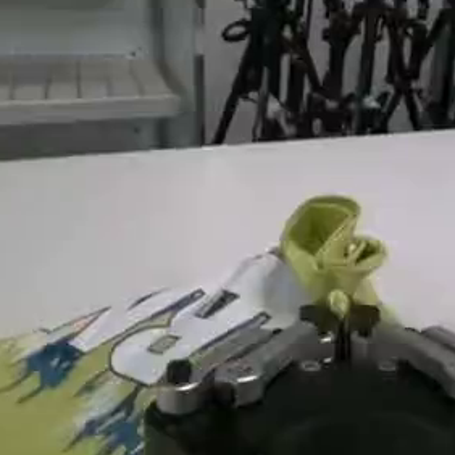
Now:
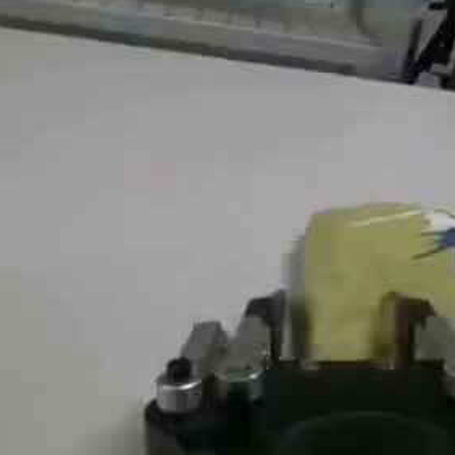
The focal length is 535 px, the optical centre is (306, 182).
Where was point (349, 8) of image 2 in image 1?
[150, 53]
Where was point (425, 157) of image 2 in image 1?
[149, 239]
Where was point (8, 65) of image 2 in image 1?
out of view
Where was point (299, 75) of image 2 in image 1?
[41, 165]
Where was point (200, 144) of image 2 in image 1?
out of view
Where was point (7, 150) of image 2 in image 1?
out of view
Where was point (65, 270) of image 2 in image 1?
out of view
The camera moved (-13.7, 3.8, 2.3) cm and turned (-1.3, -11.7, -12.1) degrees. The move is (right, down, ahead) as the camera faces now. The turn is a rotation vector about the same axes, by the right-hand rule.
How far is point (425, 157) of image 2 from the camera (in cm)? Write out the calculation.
In image 1: (149, 239)
Lens distortion: small
With the camera's turn undone = (149, 239) rotated by (1.3, 11.7, 12.1) degrees = (255, 203)
Parallax in x = 255 − 425 = -170 px
Pixels from centre = 255 − 306 = -51 px
Depth = (focal length × move right − pixels from centre × move ahead) / parallax = (535 × (-13.7) − (-51) × 2.3) / (-170) = (-7329.5 − (-117.3)) / (-170) = -7212.2 / (-170) = 42.4 cm
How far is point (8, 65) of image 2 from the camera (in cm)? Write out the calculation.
In image 1: out of view, so can't triangulate
Depth by eye ≈ 43.9 cm
